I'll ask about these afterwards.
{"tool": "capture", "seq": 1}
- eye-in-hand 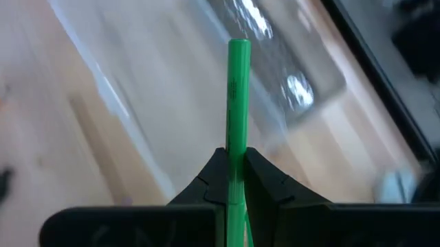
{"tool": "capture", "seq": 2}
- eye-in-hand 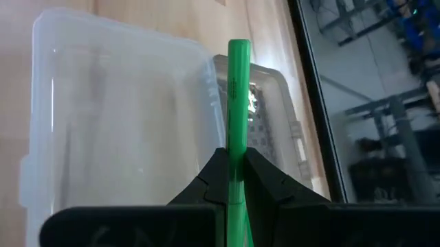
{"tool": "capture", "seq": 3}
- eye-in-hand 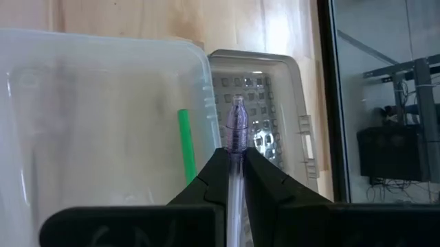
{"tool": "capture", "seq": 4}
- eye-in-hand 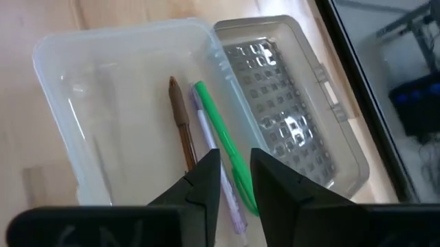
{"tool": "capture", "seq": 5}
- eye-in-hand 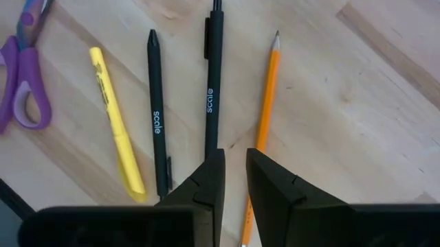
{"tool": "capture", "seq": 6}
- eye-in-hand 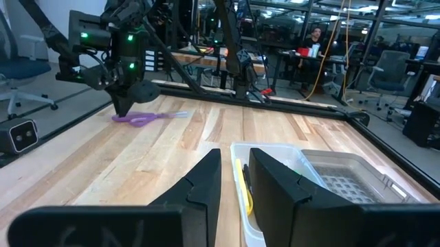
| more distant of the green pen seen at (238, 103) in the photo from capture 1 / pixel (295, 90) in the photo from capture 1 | pixel (295, 90) in the photo from capture 1 |
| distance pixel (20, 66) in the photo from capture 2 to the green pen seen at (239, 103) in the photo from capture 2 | 161 mm |
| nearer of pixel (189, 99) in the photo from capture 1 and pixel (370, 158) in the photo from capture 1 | pixel (189, 99) in the photo from capture 1 |
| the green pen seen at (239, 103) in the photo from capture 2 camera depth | 94 mm |
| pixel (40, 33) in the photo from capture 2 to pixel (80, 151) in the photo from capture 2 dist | 94 mm |
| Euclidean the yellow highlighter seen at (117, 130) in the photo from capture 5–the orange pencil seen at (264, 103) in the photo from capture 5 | 125 mm |
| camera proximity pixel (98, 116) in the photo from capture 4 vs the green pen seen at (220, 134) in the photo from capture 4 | pixel (98, 116) in the photo from capture 4 |
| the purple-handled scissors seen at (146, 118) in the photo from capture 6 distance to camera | 552 mm |
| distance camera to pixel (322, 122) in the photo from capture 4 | 281 mm |
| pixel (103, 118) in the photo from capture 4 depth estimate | 173 mm |
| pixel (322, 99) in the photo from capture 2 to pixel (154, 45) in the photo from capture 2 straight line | 306 mm |
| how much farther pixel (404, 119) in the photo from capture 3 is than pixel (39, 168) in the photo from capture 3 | 2245 mm |
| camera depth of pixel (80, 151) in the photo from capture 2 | 162 mm |
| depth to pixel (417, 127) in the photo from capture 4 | 2099 mm |
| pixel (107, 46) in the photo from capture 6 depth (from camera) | 440 mm |
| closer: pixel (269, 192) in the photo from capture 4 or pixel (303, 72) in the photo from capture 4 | pixel (269, 192) in the photo from capture 4 |
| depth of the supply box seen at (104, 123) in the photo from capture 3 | 163 mm |
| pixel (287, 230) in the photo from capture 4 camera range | 67 mm |
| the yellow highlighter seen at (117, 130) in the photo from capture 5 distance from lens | 191 mm |
